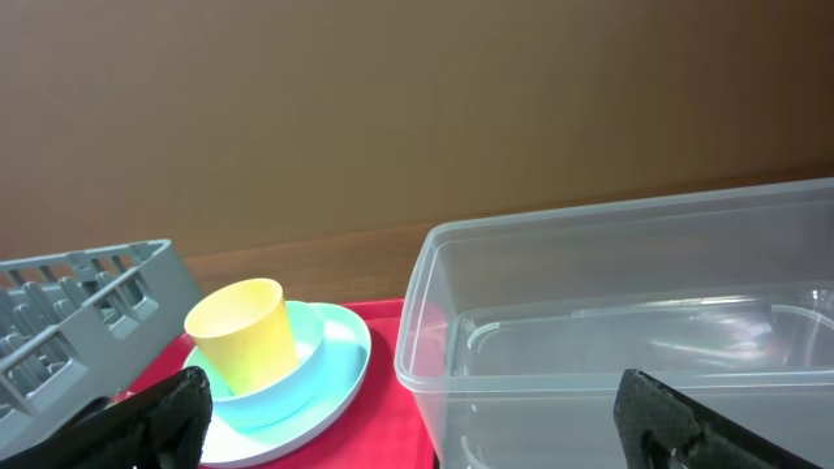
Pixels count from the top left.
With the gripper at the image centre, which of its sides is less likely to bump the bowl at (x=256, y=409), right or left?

right

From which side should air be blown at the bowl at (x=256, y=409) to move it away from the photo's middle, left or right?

right

